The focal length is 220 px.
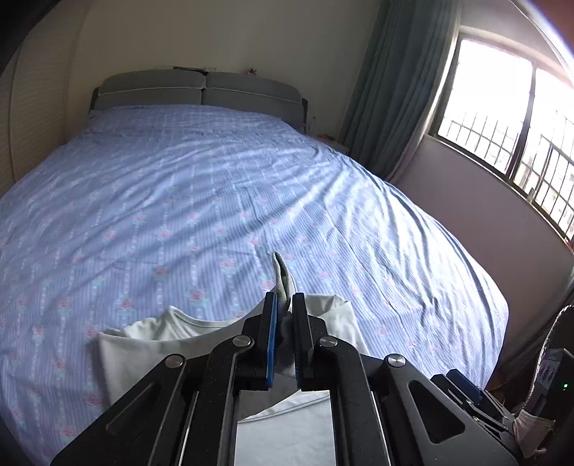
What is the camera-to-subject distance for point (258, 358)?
6.9 cm

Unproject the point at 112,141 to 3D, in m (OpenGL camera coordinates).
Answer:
(-0.766, 0.456, -0.676)

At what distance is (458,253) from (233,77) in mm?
1932

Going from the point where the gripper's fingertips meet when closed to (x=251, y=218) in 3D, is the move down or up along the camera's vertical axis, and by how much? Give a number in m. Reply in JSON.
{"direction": "up", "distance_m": 0.084}

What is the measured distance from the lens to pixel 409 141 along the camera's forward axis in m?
1.433

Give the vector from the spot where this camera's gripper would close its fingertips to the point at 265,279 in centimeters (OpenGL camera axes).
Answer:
(-2.8, -1.9, -19.9)

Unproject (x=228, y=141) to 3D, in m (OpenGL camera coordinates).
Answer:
(-0.235, 0.431, -0.843)

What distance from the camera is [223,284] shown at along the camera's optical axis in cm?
30.3

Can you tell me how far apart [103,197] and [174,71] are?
5.166 feet

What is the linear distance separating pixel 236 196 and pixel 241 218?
0.076 m

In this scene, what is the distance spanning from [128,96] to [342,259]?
1798mm

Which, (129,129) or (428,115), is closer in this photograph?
(129,129)

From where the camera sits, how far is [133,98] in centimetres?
106.5

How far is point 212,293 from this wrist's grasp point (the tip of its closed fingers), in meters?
0.186

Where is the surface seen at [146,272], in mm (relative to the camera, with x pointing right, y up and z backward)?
(-199, -42, -271)

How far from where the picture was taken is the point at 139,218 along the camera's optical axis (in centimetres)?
33.7

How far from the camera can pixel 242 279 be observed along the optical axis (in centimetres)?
31.7

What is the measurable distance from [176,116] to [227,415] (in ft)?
4.551

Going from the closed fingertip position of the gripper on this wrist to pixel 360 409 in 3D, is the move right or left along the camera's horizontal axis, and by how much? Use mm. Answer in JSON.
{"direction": "right", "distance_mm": 20}

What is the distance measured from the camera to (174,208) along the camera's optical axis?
387mm

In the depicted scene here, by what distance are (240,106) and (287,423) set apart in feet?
5.971

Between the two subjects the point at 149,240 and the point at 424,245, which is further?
the point at 424,245

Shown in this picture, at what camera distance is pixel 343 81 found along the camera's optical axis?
1.859 meters

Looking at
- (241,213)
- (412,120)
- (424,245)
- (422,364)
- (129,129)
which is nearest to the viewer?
(422,364)

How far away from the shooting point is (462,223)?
120.9 centimetres

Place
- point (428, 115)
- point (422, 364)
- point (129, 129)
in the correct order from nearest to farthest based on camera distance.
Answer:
point (422, 364) < point (129, 129) < point (428, 115)

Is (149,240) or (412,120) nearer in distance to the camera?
(149,240)
